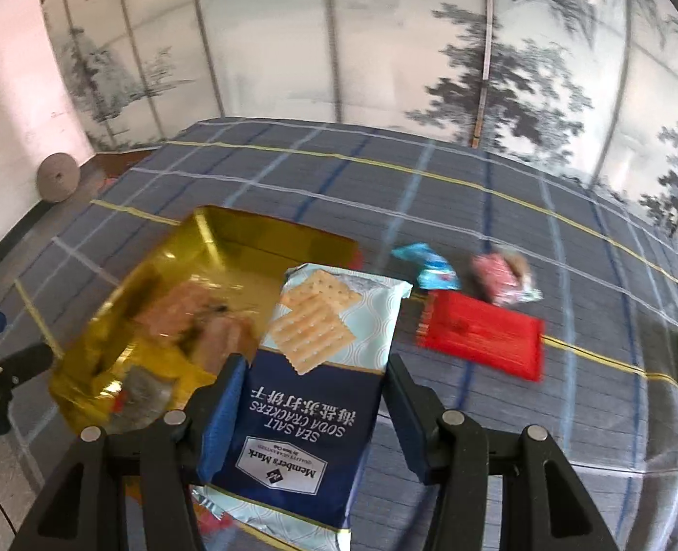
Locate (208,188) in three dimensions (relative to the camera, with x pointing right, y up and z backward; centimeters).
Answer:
(-18.7, 12.7, -39.3)

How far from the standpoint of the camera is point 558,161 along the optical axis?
0.761m

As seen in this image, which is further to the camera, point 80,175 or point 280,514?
point 80,175

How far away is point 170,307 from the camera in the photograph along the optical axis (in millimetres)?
221

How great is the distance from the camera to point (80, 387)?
0.568 feet

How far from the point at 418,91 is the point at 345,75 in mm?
255

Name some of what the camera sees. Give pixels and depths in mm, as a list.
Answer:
- soda cracker pack (314, 381): 104 mm
- gold tin (241, 235): 287 mm

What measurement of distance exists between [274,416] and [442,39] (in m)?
0.965

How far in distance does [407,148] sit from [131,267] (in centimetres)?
43.9

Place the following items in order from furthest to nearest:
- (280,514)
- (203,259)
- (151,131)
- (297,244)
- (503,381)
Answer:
1. (151,131)
2. (203,259)
3. (297,244)
4. (503,381)
5. (280,514)

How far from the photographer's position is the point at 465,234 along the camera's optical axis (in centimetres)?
31.1

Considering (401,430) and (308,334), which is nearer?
(401,430)

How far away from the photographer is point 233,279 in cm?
27.5

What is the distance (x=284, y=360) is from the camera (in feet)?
0.360

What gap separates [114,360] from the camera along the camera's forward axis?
21.3 cm

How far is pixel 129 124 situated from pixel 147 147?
0.193 metres

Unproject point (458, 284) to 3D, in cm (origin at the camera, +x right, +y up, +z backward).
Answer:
(11.1, -0.8, -26.4)

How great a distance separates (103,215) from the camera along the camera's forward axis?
376mm
